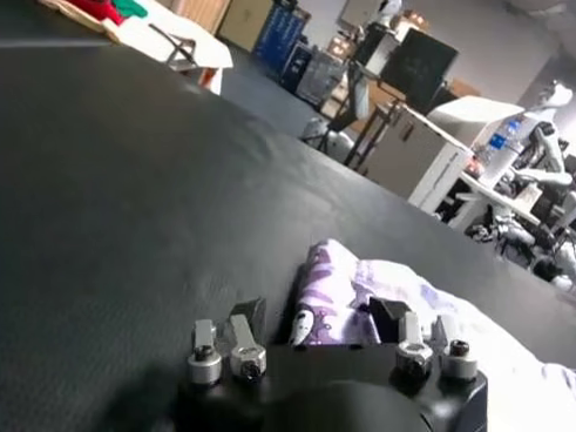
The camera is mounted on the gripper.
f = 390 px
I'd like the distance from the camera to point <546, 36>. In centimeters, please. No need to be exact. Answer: 546 centimeters
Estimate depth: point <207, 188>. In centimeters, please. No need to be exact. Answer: 33 centimeters
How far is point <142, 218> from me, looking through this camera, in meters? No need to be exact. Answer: 0.25 meters
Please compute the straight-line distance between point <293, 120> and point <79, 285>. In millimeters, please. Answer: 4495 millimeters
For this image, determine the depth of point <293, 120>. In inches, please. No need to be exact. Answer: 178 inches
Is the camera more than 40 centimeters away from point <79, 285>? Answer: No
